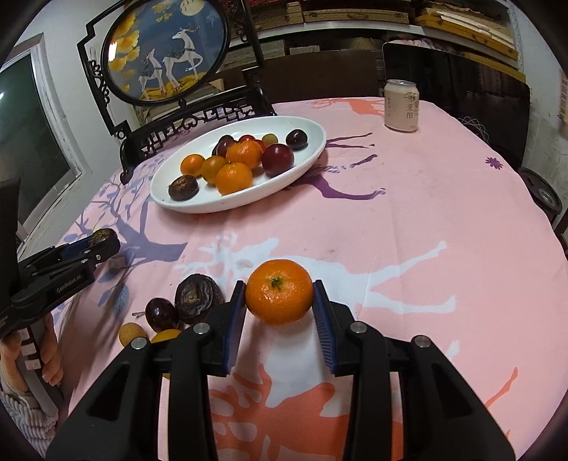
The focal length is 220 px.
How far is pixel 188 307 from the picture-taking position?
14.1 cm

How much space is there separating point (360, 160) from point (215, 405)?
11.58 inches

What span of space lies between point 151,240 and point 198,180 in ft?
0.357

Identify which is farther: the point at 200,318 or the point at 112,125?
the point at 112,125

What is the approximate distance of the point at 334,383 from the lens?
0.104 meters

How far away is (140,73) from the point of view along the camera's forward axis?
312mm

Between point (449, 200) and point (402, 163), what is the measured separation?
0.085 m

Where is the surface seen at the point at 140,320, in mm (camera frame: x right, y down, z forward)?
(-129, 82, 158)

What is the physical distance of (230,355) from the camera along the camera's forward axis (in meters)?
0.068

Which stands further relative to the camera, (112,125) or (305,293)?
(112,125)

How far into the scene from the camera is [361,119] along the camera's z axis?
369 mm

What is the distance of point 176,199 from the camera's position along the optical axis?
0.256 meters

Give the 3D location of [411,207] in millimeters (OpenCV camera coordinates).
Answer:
(127, -23, 186)

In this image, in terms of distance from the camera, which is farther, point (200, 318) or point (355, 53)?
point (355, 53)

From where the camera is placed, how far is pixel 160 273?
194 millimetres

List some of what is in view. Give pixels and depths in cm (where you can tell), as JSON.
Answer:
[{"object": "white oval plate", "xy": [312, 149]}, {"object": "can", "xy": [402, 105], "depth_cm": 27.8}, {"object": "tangerine", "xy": [278, 292], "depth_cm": 10.4}]

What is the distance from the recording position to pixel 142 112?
45.30 inches

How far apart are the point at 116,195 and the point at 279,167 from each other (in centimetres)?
38.5
